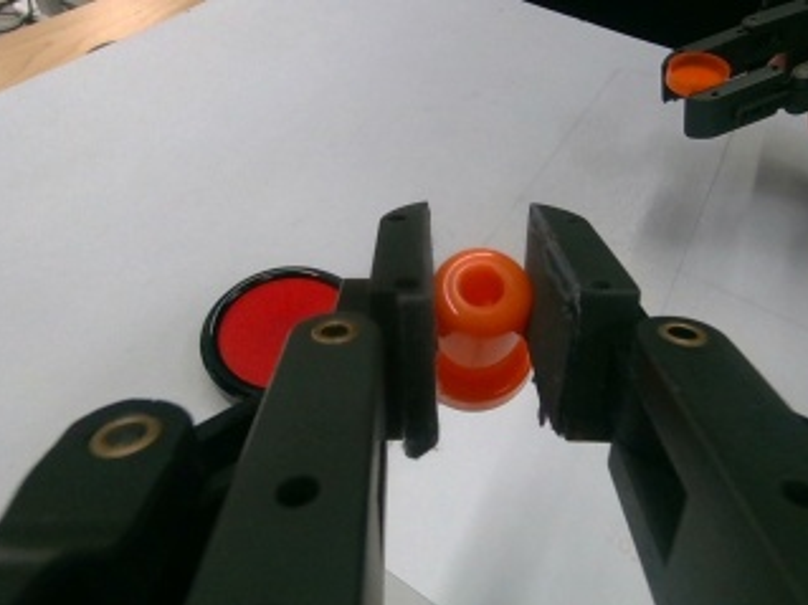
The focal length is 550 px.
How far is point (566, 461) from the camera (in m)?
0.210
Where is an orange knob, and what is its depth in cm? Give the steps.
Pixel: (479, 282)
Endpoints: (483, 249), (483, 408)
Apparent size = 408 - 249 = 159 px
Actual size ≈ 3.2 cm
Depth = focal length × actual size / apparent size = 550 × 3.2 / 159 = 11.1 cm
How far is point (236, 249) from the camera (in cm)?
26.2
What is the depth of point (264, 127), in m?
0.324
